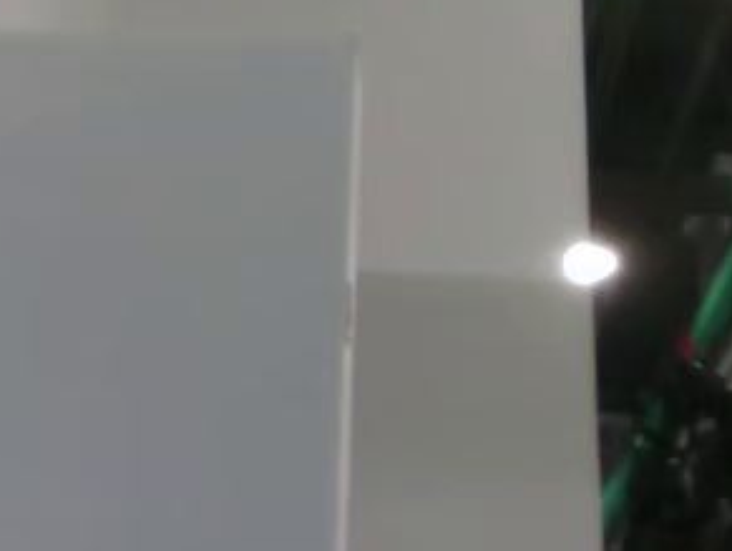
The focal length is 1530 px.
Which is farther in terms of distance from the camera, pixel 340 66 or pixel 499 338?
pixel 499 338

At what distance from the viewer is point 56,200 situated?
101.1cm

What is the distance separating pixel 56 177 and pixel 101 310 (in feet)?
0.36

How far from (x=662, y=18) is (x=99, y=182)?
347.5cm

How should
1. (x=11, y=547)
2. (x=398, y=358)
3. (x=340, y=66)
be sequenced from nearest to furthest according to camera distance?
(x=11, y=547)
(x=340, y=66)
(x=398, y=358)

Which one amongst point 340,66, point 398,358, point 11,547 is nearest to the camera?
point 11,547

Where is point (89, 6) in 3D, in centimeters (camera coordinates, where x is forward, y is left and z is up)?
(212.1, 38.5, 37.7)

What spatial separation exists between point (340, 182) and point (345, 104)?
65 mm

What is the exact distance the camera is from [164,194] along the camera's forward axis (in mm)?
1018

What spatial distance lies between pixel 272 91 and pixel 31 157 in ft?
0.57

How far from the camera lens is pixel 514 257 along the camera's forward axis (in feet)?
6.94

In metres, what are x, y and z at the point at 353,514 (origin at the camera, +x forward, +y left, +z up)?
(1.941, 0.016, -0.303)

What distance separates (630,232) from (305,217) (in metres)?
4.14

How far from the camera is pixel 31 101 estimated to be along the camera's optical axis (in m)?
1.05

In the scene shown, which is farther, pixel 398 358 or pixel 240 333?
pixel 398 358

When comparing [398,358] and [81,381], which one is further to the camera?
[398,358]

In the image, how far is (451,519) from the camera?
6.377 ft

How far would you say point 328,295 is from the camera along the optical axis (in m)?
0.99

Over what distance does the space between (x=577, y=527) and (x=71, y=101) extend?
1.10 metres

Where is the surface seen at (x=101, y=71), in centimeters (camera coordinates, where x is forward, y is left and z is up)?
(106.7, 18.5, 14.4)

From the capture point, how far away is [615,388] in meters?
5.63

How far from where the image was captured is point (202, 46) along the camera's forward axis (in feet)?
3.55

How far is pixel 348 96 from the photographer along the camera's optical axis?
1.07 meters
